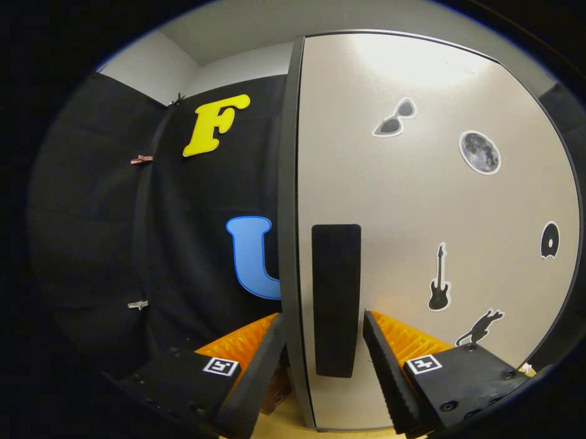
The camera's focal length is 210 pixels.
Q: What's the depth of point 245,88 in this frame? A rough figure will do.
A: 733 mm
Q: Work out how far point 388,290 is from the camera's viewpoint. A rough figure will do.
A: 133 mm
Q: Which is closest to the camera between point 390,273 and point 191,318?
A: Point 390,273
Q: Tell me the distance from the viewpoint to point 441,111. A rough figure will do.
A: 122 mm
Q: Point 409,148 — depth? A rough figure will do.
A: 134 mm
